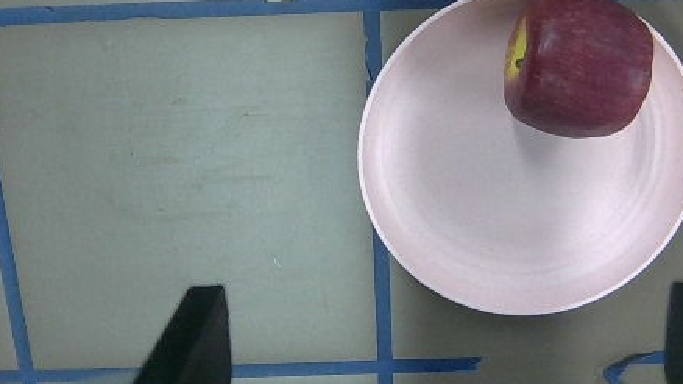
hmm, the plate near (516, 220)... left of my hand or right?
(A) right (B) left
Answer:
A
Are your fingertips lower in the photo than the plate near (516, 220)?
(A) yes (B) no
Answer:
A
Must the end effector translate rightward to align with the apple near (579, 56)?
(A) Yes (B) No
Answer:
A
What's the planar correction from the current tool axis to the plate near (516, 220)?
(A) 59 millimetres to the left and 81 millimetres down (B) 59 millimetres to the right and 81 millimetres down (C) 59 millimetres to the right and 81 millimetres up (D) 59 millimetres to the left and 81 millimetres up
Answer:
B
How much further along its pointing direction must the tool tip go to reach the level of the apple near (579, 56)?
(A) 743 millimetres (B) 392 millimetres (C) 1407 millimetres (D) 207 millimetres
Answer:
D
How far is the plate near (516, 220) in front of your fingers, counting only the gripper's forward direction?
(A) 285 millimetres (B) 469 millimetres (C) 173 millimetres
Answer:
A
